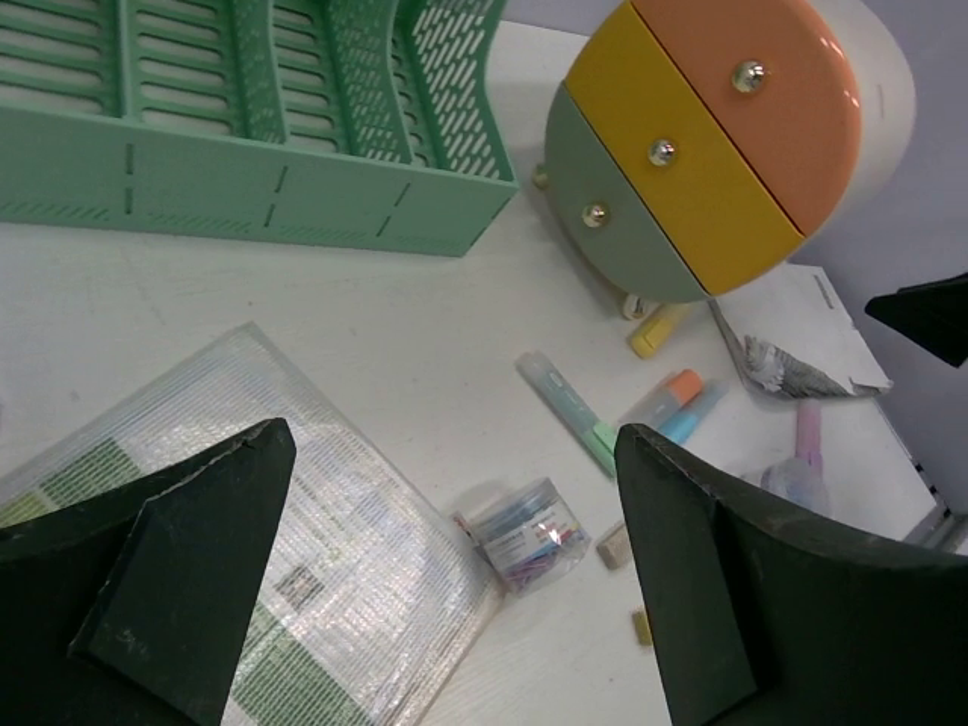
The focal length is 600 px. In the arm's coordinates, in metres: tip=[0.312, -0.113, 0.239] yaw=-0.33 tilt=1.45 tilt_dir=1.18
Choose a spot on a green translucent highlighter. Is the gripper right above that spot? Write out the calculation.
Green translucent highlighter: at (539, 371)
Going straight down, the gripper lands at: (269, 591)
Offset right in the image: about 0.176 m
Offset up in the image: about 0.184 m
Image right, in the arm's axes = (cos(yaw), sin(yaw)) = (cos(-0.33), sin(-0.33)) = (0.946, -0.324)
Image up, in the arm's axes = (-sin(yaw), cos(yaw)) = (0.324, 0.946)
Move = offset right * image right + offset up * image up = 0.176 * (0.946, -0.324) + 0.184 * (0.324, 0.946) = (0.226, 0.117) m
New position = tip + move = (0.312, -0.113) + (0.226, 0.117) = (0.538, 0.004) m
Distance to move = sqrt(0.226^2 + 0.117^2) = 0.254 m
Lined up (within 0.02 m)? 0.254 >= 0.02, so no
